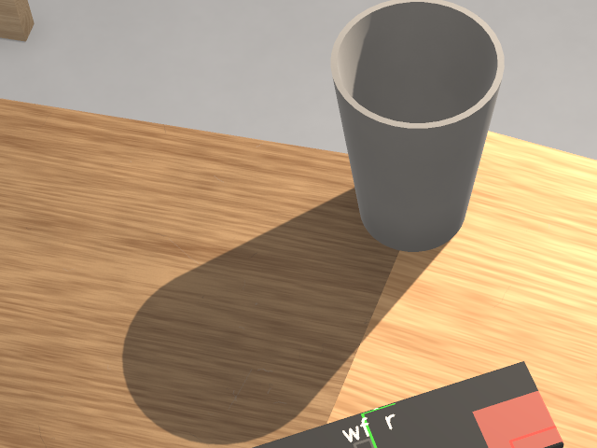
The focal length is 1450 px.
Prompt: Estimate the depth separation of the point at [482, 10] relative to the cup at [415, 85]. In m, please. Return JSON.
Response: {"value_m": 1.243}

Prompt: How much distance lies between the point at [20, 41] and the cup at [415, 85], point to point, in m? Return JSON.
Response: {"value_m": 1.337}

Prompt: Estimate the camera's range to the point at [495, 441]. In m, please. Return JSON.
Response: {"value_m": 0.624}

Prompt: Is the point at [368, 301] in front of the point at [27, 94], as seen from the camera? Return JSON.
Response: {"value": true}

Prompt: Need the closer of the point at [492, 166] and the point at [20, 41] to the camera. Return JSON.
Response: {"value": "point at [492, 166]"}

